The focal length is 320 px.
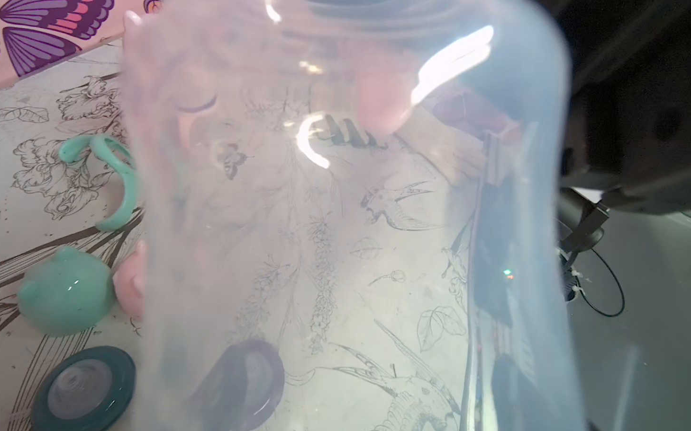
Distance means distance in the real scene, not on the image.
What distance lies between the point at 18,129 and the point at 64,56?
18.7 cm

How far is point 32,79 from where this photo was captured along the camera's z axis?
1.596 feet

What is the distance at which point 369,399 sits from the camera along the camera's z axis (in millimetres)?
171

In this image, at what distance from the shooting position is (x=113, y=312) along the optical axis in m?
0.342

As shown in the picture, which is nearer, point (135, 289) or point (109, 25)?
point (135, 289)

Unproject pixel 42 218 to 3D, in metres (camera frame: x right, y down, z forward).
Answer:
(-0.333, 0.001, 0.380)

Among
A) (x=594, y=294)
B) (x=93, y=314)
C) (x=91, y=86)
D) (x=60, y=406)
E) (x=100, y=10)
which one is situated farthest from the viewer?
(x=100, y=10)

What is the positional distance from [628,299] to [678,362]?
86mm

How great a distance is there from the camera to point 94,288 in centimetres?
32.1

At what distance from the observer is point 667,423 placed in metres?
0.376

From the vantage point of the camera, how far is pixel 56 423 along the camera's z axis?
27.5 cm

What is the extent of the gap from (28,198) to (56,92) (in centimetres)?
18.3

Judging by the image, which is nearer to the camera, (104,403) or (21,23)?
(104,403)

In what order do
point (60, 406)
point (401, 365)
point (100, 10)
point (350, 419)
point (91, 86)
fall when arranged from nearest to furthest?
1. point (350, 419)
2. point (401, 365)
3. point (60, 406)
4. point (91, 86)
5. point (100, 10)

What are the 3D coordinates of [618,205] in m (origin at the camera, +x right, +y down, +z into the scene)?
(0.073, -0.003, 0.080)

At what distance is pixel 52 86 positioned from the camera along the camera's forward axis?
0.485 m

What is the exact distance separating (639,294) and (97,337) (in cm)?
70.4

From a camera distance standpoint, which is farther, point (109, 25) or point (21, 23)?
point (109, 25)

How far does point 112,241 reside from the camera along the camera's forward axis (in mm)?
379

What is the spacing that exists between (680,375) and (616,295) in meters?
0.108

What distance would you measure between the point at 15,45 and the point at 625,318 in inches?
37.94

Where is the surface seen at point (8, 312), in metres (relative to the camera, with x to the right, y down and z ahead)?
(-0.310, 0.083, 0.328)

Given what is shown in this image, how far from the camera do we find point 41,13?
49.0 centimetres
